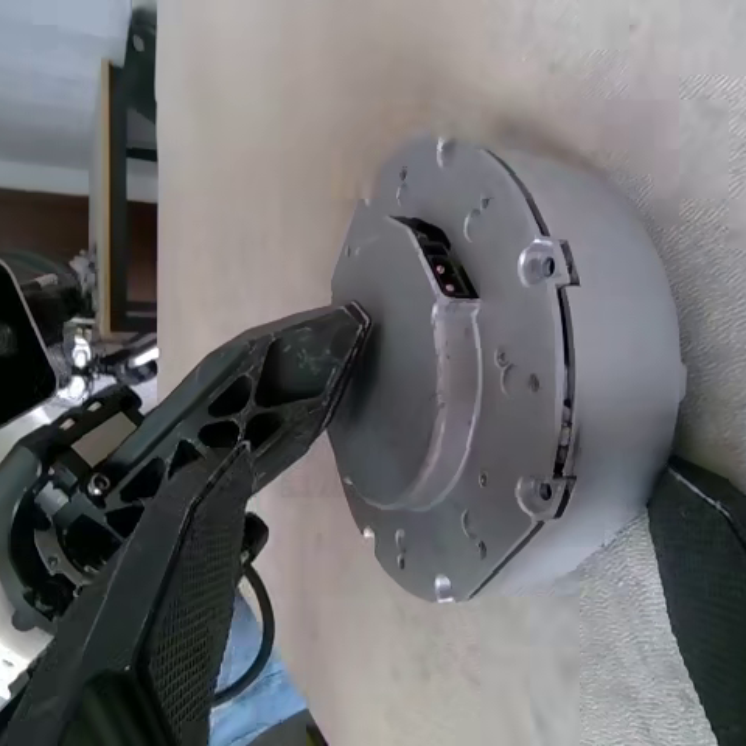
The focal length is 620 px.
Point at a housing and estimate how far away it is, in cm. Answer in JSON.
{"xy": [599, 311], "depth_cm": 8.2}
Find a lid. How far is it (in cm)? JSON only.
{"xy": [504, 356], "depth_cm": 9.2}
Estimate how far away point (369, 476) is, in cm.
13.0
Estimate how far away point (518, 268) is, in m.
0.09
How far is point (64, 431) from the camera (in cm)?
14.8
